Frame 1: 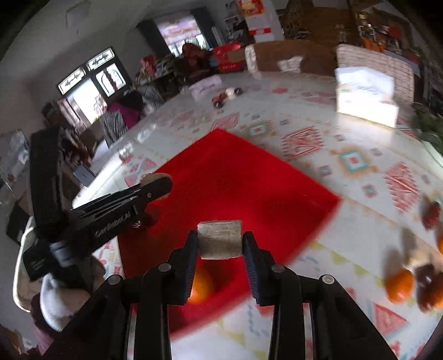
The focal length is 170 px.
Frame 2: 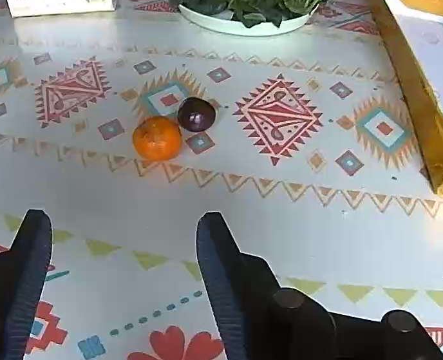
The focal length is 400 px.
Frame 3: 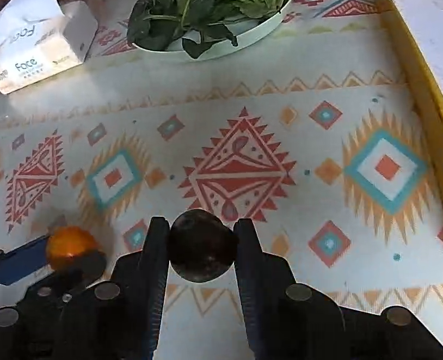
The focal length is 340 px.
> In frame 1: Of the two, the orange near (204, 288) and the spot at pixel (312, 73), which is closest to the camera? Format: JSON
{"value": "orange near (204, 288)"}
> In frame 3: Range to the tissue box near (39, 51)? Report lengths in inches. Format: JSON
{"value_in": 12.8}
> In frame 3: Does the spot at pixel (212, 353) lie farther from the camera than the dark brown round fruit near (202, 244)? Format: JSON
{"value": true}
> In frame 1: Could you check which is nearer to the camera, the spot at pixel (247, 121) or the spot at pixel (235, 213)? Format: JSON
{"value": "spot at pixel (235, 213)"}
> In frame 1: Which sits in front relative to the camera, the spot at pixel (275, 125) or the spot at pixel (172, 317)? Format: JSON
{"value": "spot at pixel (172, 317)"}
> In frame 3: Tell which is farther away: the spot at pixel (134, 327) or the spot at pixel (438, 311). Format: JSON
{"value": "spot at pixel (438, 311)"}
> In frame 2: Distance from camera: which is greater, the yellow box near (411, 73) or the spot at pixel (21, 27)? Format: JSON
{"value": "spot at pixel (21, 27)"}
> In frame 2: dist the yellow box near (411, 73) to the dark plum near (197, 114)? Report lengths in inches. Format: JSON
{"value_in": 7.8}
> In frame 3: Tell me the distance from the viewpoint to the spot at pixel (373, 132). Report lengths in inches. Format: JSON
{"value_in": 7.7}
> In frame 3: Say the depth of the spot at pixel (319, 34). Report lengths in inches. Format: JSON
{"value_in": 10.3}
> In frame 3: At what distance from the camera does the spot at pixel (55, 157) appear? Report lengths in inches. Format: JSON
{"value_in": 10.8}
